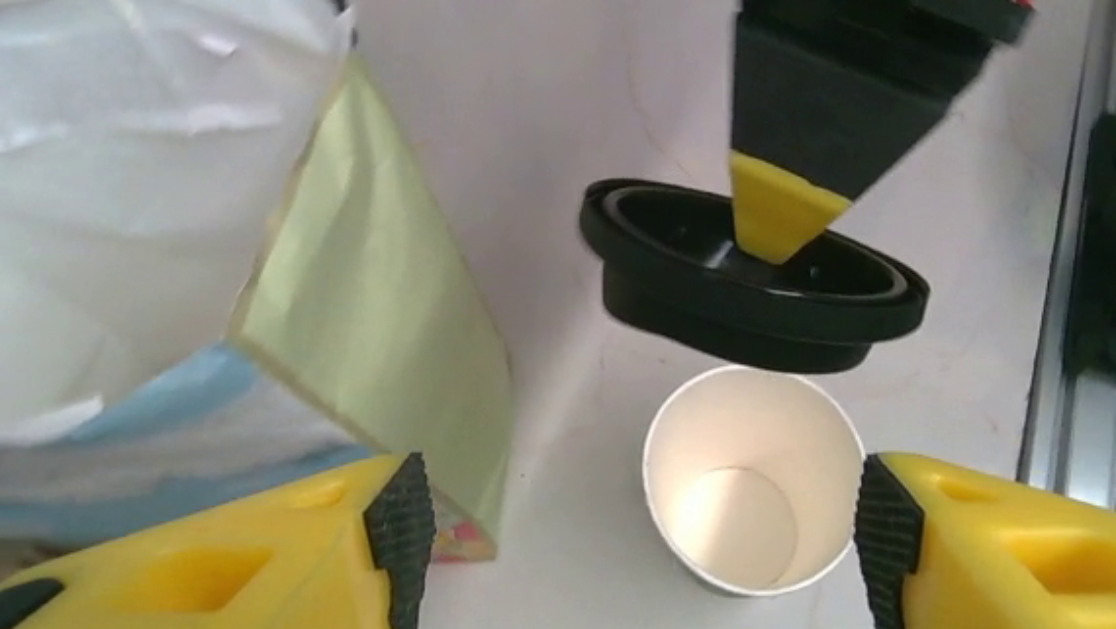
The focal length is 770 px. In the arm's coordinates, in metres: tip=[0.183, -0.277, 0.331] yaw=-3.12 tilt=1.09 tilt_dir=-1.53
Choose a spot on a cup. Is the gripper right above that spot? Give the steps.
Cup: at (752, 502)
Spot straight below the gripper: below the picture
Gap right in the picture ≈ 0.047 m
Gap up in the picture ≈ 0.085 m
Picture right, in the arm's axes = (cos(yaw), sin(yaw)) = (cos(-3.12), sin(-3.12)) = (-1.000, -0.022)
Picture up, in the arm's axes = (-sin(yaw), cos(yaw)) = (0.022, -1.000)
Move = gap right × picture right + gap up × picture up = 0.047 × (-1.000, -0.022) + 0.085 × (0.022, -1.000) = (-0.045, -0.086) m
New position = tip + move = (0.183, -0.277) + (-0.045, -0.086) = (0.138, -0.363) m
Distance to move = √((-0.045)² + (-0.086)²) = 0.097 m
Lined up (within 0.02 m)? 0.097 ≥ 0.02, so no
